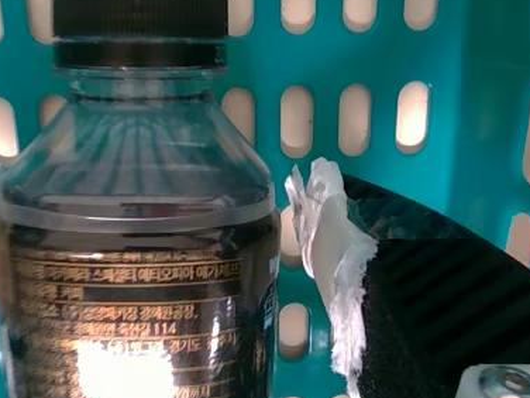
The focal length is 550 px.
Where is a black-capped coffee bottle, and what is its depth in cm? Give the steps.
Position in the image: (143, 322)
Opposite edges: (4, 256), (276, 256)
Apparent size = 276 − 4 = 272 px
Physical size ≈ 5.4 cm
Distance = focal length × physical size / apparent size = 550 × 5.4 / 272 = 10.9 cm
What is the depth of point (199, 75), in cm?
11.3
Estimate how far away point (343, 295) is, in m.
0.10
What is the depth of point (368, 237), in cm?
10.0
